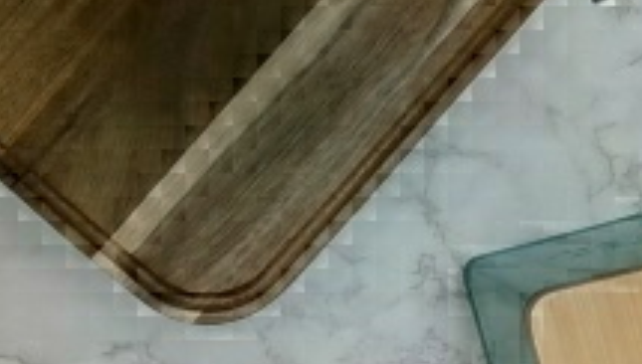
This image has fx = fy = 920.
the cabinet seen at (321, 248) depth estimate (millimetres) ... not in frame
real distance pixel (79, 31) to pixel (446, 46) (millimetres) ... 197
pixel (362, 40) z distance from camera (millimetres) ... 491
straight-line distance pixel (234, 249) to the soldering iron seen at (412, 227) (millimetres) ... no soldering iron in view
